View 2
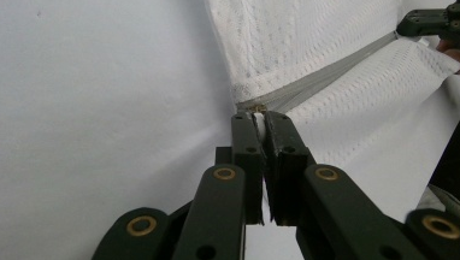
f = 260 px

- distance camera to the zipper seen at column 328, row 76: 196 mm.
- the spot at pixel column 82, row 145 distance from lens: 102 mm.
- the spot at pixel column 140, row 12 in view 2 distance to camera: 121 mm.
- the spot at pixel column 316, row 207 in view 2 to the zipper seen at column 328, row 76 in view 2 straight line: 153 mm.
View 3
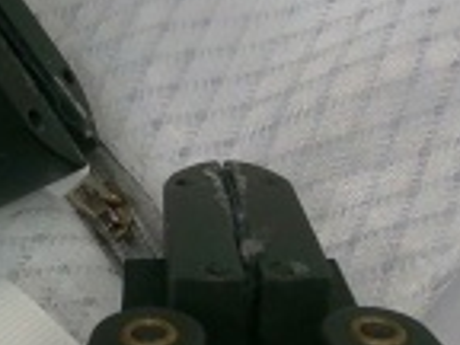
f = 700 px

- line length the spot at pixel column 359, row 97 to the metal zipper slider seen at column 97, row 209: 50 mm.
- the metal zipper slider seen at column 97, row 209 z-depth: 115 mm.
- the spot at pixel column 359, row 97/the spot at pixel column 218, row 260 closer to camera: The spot at pixel column 218, row 260.
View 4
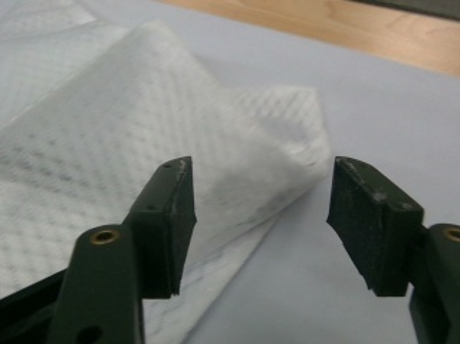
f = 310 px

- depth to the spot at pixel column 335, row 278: 139 mm.
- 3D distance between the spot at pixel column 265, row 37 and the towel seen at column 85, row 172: 147 mm.
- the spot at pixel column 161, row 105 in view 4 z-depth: 195 mm.
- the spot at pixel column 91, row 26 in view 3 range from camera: 132 mm.
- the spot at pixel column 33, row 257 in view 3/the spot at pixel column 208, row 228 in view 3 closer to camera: The spot at pixel column 208, row 228 in view 3.
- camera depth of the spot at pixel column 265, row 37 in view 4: 218 mm.
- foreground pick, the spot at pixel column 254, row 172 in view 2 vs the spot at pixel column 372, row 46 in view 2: The spot at pixel column 254, row 172 in view 2.
